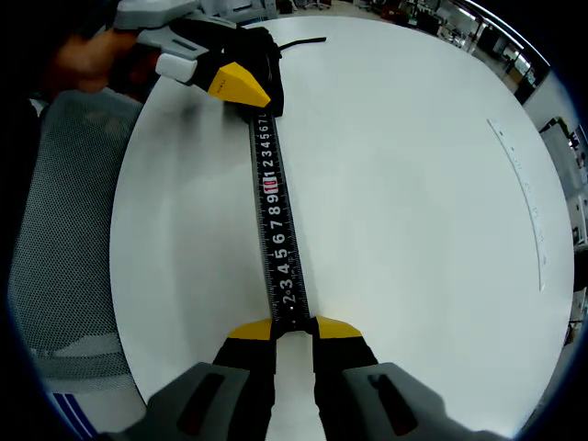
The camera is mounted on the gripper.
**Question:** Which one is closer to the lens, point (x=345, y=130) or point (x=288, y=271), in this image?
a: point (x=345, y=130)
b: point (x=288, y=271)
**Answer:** b

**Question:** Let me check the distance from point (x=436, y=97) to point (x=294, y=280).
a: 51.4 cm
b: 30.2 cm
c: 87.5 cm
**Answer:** b

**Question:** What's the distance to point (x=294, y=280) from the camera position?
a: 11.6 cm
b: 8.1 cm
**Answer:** a

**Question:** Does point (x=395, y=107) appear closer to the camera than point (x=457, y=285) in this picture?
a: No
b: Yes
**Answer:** a

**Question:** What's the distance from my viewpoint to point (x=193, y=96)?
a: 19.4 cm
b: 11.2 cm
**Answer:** a

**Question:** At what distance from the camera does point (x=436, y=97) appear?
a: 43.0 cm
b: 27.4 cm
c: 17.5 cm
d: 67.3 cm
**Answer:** c

